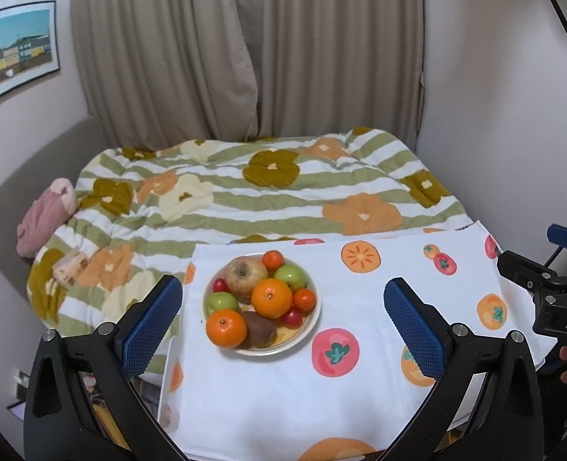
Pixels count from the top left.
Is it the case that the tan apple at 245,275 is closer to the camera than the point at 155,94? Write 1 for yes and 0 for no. 1
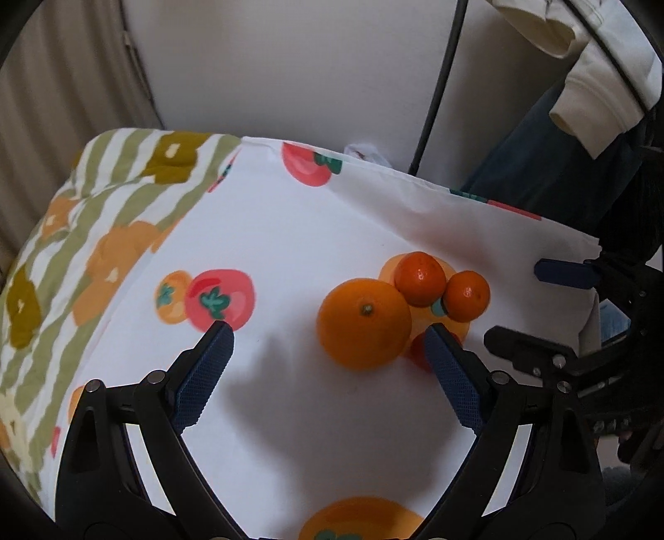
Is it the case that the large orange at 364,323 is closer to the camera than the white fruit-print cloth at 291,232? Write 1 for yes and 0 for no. 1
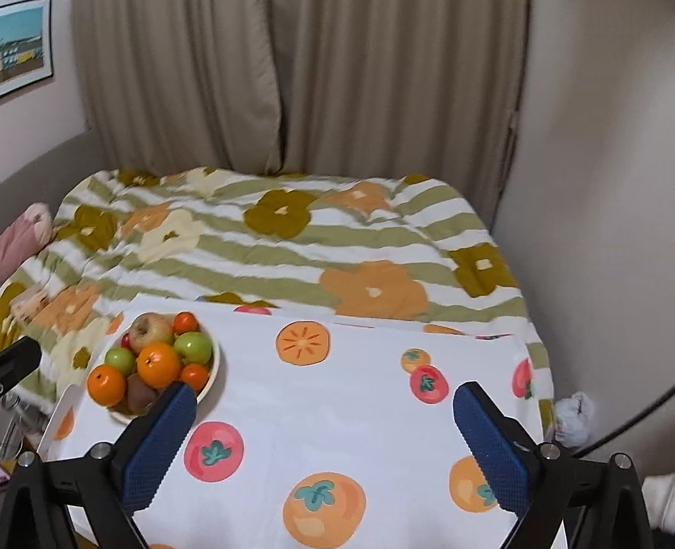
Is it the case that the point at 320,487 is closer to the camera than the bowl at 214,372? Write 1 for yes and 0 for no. 1
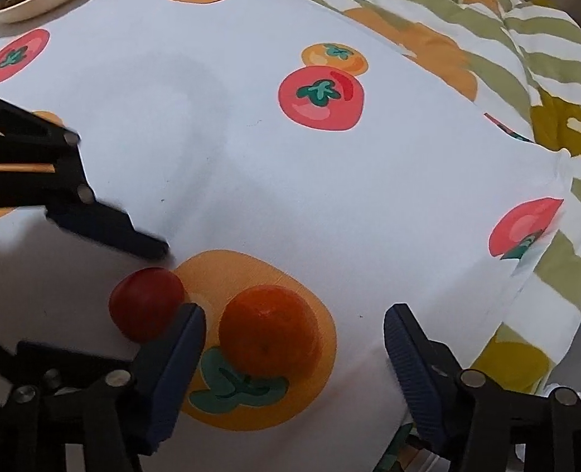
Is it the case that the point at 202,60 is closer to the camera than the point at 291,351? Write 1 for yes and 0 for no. 0
